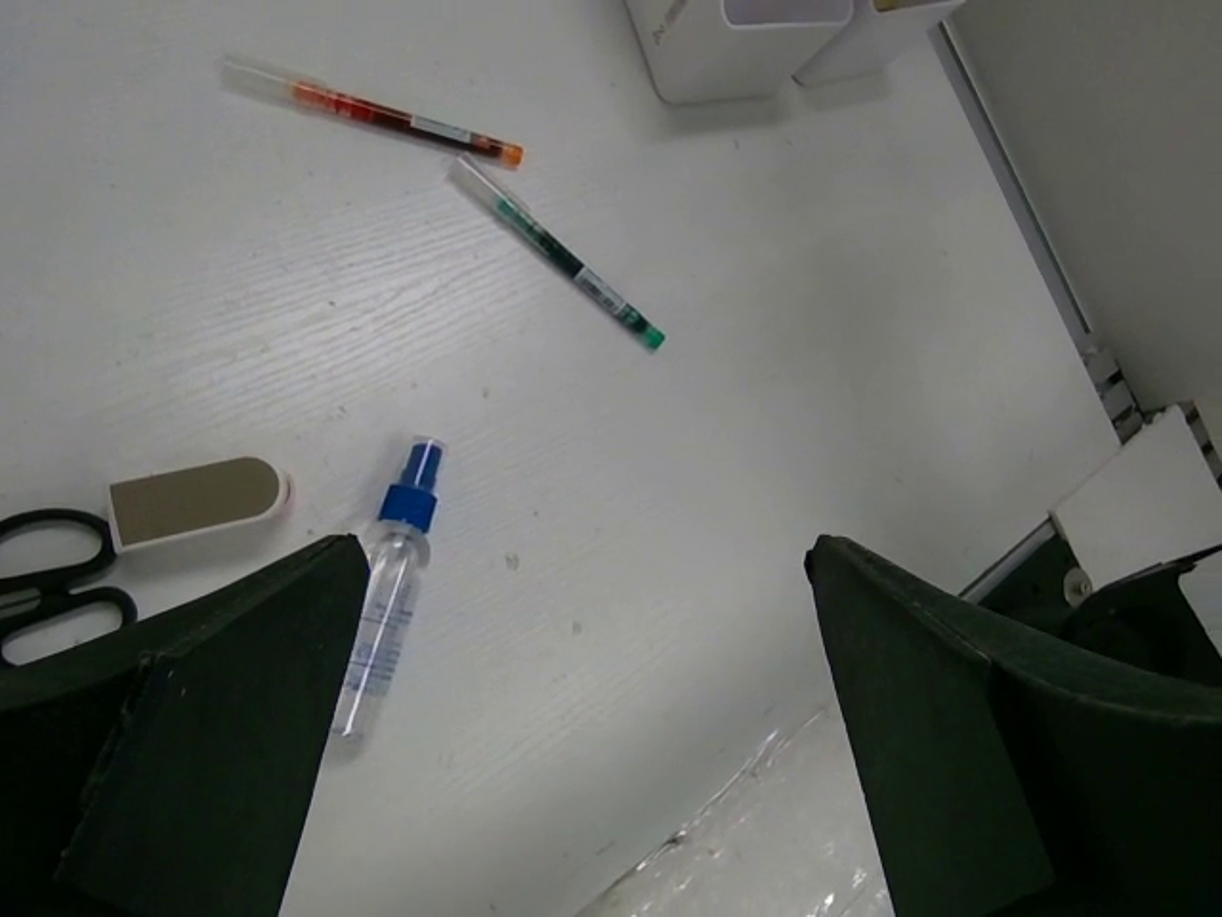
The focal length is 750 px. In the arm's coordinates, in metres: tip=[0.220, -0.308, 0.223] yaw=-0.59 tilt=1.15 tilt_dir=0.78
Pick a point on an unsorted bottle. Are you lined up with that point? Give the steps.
Unsorted bottle: pixel (405, 520)
Going straight down, the gripper lands at: (418, 597)
Offset right in the picture ~ -0.009 m
Offset up in the picture ~ 0.032 m
Picture right, in the arm's axes = (cos(yaw), sin(yaw)) = (cos(-0.59), sin(-0.59)) = (0.831, -0.556)
Picture up, in the arm's axes = (-sin(yaw), cos(yaw)) = (0.556, 0.831)
Move = offset right * picture right + offset up * picture up = -0.009 * (0.831, -0.556) + 0.032 * (0.556, 0.831) = (0.010, 0.032) m
Target = tip + move = (0.220, -0.308) + (0.010, 0.032) = (0.230, -0.276) m
Distance to move = sqrt(0.010**2 + 0.032**2) = 0.034 m
Lined up (within 0.02 m)? 0.034 >= 0.02, so no
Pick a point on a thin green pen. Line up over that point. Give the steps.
Thin green pen: pixel (468, 176)
Going straight down, the gripper lands at: (418, 597)
Offset right in the picture ~ 0.013 m
Offset up in the picture ~ 0.211 m
Picture right, in the arm's axes = (cos(yaw), sin(yaw)) = (cos(-0.59), sin(-0.59)) = (0.831, -0.556)
Picture up, in the arm's axes = (-sin(yaw), cos(yaw)) = (0.556, 0.831)
Move = offset right * picture right + offset up * picture up = 0.013 * (0.831, -0.556) + 0.211 * (0.556, 0.831) = (0.128, 0.168) m
Target = tip + move = (0.220, -0.308) + (0.128, 0.168) = (0.348, -0.140) m
Distance to move = sqrt(0.128**2 + 0.168**2) = 0.211 m
Lined up before moving (within 0.02 m)? 0.211 >= 0.02, so no
